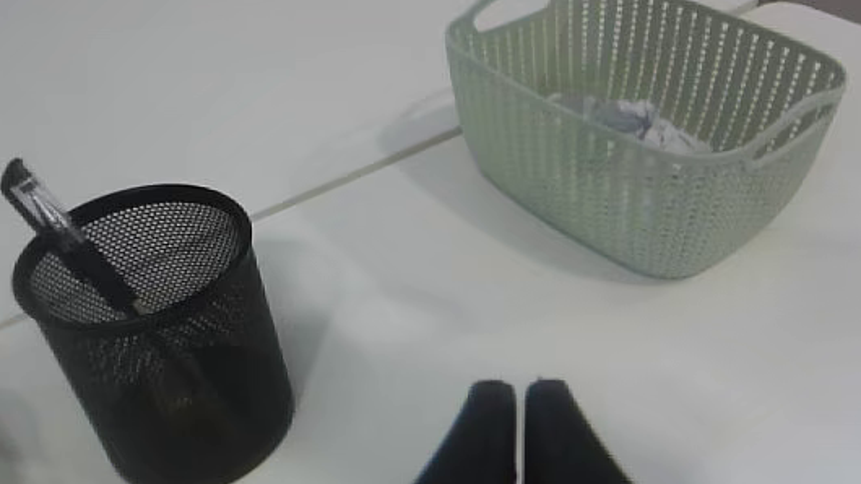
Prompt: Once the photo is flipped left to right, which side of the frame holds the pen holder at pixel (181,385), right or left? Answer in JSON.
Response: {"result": "right"}

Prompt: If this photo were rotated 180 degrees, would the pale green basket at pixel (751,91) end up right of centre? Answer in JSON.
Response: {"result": "no"}

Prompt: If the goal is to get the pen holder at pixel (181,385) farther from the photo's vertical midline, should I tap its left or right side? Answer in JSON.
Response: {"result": "right"}

